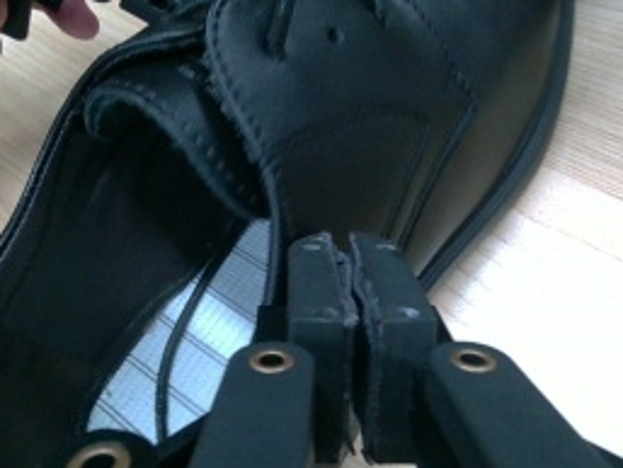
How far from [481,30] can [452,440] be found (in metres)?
0.113

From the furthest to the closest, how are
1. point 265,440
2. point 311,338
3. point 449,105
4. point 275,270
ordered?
point 449,105 > point 275,270 > point 311,338 > point 265,440

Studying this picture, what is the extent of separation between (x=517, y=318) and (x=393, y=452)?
9.7 centimetres

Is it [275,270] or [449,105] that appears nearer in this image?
[275,270]

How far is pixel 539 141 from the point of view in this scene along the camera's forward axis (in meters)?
0.181

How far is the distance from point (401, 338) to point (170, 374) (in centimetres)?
13.5

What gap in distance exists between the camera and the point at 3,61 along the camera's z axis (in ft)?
1.019

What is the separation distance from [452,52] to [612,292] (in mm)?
88

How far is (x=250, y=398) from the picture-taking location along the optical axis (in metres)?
0.063

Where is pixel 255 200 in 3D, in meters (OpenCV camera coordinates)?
(-0.011, -0.006, 0.099)

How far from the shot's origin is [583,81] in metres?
0.191

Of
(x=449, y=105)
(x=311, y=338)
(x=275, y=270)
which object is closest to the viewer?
(x=311, y=338)

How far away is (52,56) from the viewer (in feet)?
0.974

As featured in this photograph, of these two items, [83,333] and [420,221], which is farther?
[83,333]

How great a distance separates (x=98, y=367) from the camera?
18.5 centimetres

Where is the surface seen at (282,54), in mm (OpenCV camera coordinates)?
(-5, -32, 96)

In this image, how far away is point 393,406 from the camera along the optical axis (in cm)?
8.0

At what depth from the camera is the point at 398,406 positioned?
0.079 metres

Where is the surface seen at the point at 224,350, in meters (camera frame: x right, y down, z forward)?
(-0.032, 0.042, 0.188)

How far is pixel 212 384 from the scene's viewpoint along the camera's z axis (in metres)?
0.184

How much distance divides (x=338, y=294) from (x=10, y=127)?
26.7 centimetres

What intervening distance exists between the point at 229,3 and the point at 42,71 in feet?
0.783

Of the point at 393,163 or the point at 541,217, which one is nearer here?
the point at 393,163
